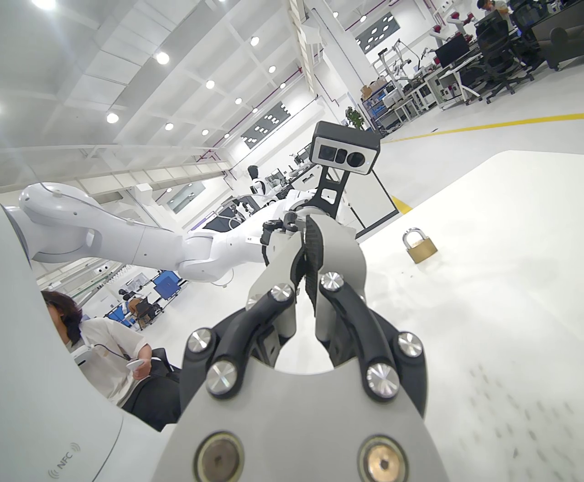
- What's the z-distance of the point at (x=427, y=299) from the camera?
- 0.31m
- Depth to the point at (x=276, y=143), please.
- 6.24m
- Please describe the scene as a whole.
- A grey and black robotic gripper fills the foreground, above a white surface on which a brass padlock rests. A white robotic arm extends from the left, and a seated person is visible at the lower left. Behind them is a bright, spacious interior with ceiling lights, desks, chairs and various equipment.
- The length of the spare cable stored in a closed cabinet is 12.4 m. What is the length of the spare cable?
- 12.4 m
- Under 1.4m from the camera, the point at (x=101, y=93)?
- No
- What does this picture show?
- The picture shows a robotic gripper over a white surface with a padlock on it, inside a large, brightly lit workspace.
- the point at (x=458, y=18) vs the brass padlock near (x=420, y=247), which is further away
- The point at (x=458, y=18)
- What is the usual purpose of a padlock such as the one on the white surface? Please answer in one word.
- Locking
